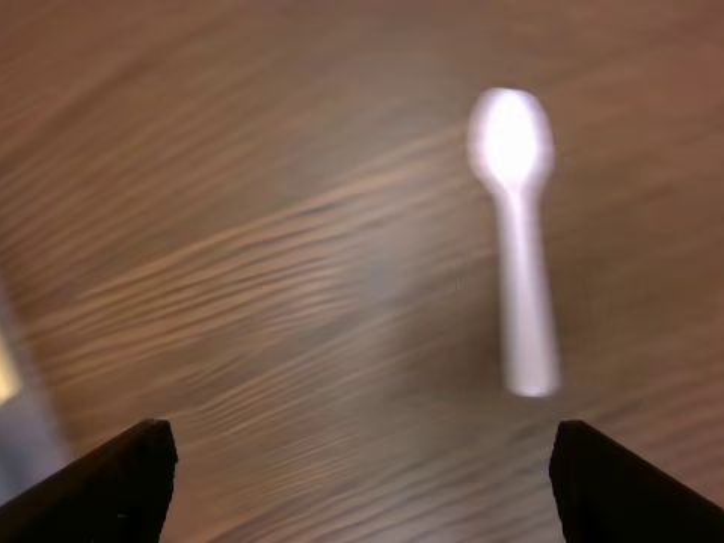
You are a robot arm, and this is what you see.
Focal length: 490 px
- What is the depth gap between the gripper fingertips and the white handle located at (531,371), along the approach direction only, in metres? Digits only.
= 0.143
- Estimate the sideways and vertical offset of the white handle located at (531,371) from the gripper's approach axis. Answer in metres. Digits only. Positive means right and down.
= [0.093, 0.086]
